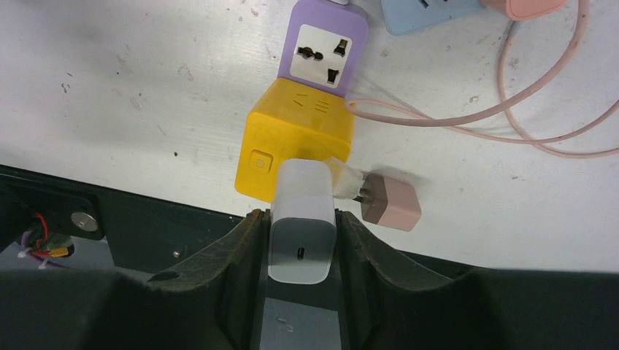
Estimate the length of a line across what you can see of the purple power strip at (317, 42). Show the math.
Actual size ~ 4.8 cm
Endpoints: (287, 35), (361, 54)
Size in pixels = sqrt((361 - 287)**2 + (54 - 35)**2) = 76 px
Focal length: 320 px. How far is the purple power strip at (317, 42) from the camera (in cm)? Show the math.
Depth = focal length * actual size / size in pixels = 320 * 4.8 / 76 = 20.2 cm
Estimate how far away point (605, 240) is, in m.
0.307
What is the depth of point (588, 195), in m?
0.279
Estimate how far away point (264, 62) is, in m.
0.240
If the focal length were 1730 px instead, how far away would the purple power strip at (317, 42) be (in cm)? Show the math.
Depth = focal length * actual size / size in pixels = 1730 * 4.8 / 76 = 109.3 cm
